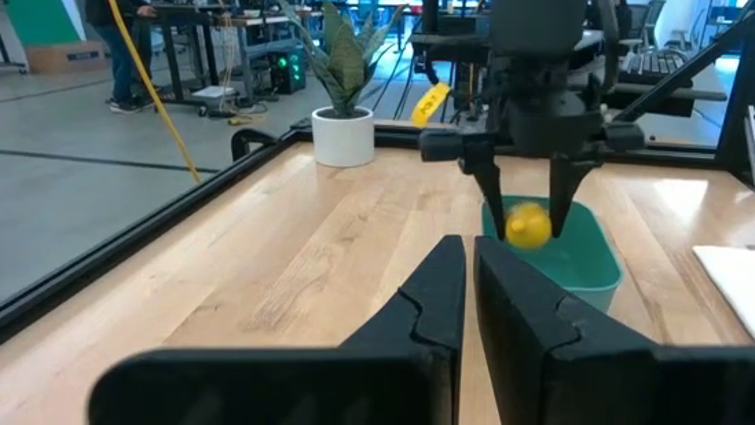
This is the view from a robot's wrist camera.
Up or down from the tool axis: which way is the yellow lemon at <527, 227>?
down
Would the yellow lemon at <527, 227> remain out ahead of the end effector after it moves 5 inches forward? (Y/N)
Y
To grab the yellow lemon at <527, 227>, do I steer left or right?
right
